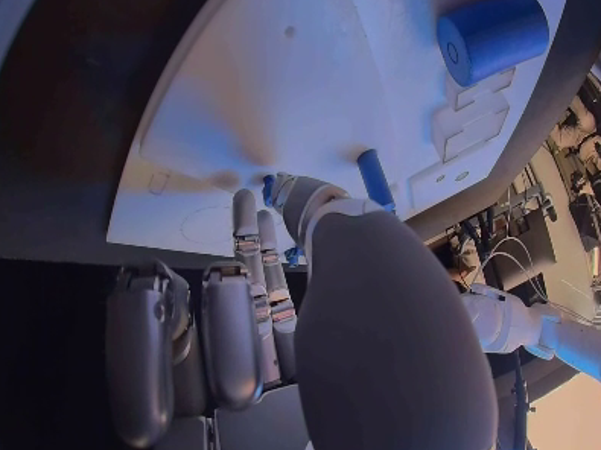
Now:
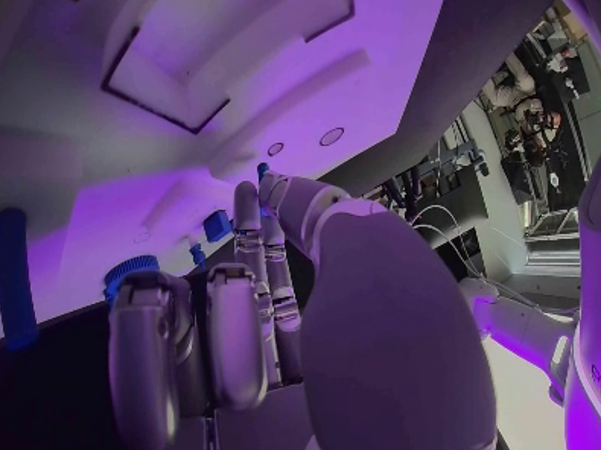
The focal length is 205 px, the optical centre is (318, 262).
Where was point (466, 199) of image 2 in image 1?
[535, 244]
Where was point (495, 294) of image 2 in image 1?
[560, 315]
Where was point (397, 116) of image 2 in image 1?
[491, 166]
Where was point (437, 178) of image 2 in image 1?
[507, 221]
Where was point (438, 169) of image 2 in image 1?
[508, 213]
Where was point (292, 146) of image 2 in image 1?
[445, 179]
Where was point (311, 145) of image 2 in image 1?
[451, 180]
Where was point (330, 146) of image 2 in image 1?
[457, 183]
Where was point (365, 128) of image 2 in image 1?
[474, 173]
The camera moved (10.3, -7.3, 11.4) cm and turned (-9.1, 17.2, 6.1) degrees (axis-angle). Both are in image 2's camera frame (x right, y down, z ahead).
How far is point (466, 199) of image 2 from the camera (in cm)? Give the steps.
Match in image 1: (535, 244)
Lens distortion: too large to triangulate
Depth by eye ≈ 118.5 cm
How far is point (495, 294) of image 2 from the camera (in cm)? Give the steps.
Match in image 1: (560, 315)
Lens distortion: too large to triangulate
Depth by eye ≈ 37.1 cm
